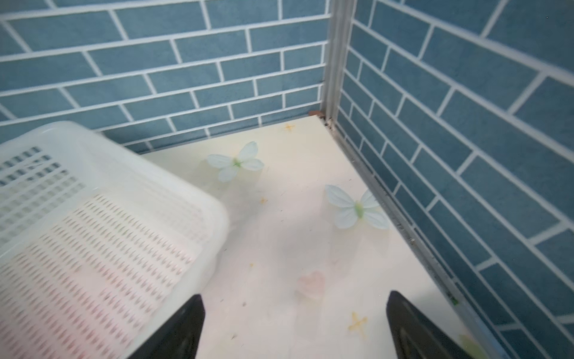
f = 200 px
In this image, the white perforated basket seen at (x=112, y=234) sits on the gripper's left.
